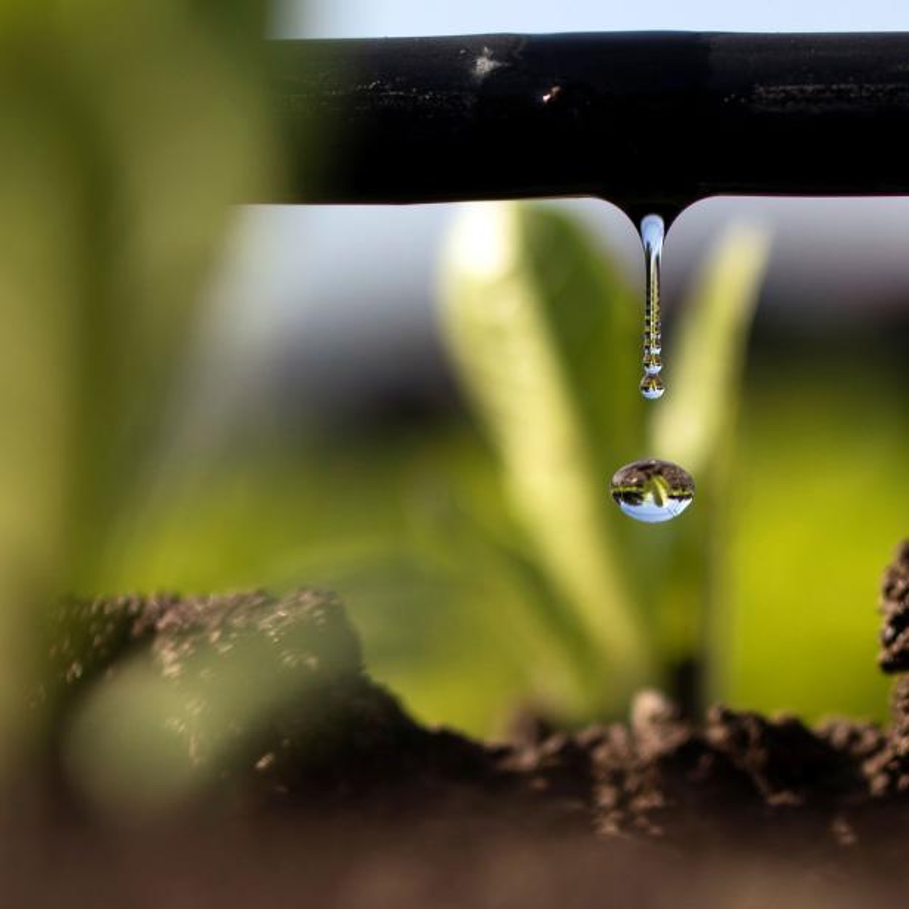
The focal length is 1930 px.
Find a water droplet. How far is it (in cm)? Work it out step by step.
Position in the image: (652, 306)
Opposite edges: (651, 400), (652, 214)
Size in pixels = sqrt((652 - 651)^2 + (400 - 214)^2) = 186 px
True size: about 1.6 cm
Distance from the camera = focal length * true size / size in pixels = 1930 * 1.6 / 186 = 16.6 cm
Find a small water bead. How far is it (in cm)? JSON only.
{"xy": [652, 490], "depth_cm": 16.2}
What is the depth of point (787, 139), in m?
0.135
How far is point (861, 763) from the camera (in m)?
0.170
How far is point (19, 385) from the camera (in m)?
0.151
